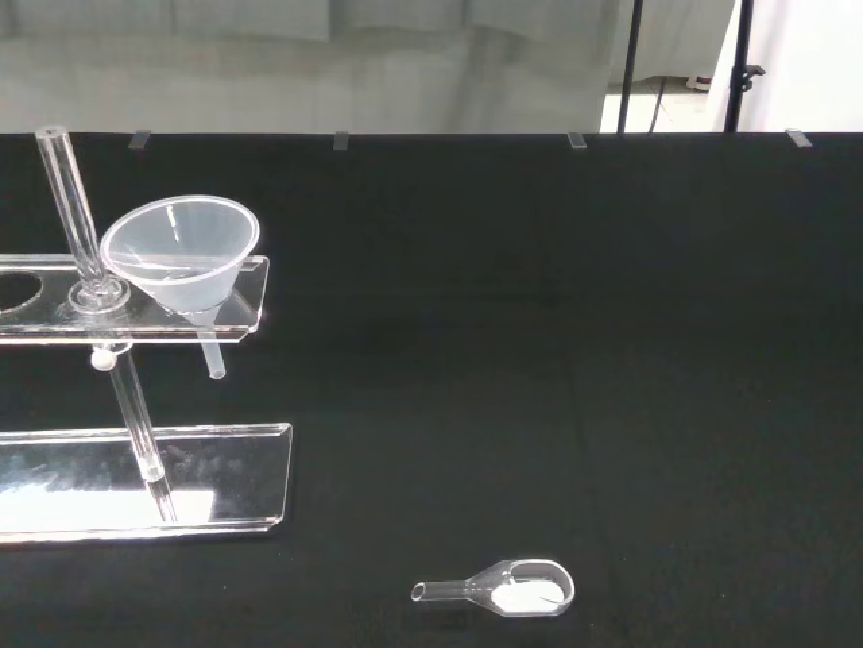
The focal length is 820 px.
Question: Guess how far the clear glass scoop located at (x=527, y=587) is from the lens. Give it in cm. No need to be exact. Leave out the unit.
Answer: 55

